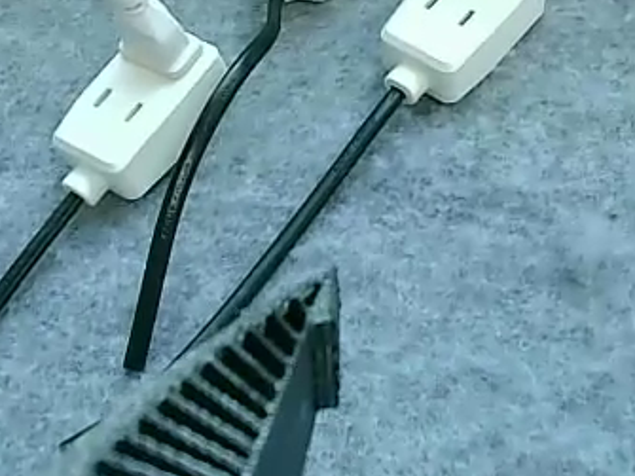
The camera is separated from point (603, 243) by 21.5 centimetres.
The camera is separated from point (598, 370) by 20.0 centimetres.
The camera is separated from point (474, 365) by 20.6 centimetres.
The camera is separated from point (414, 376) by 20.8 centimetres.
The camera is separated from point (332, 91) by 25.4 centimetres.
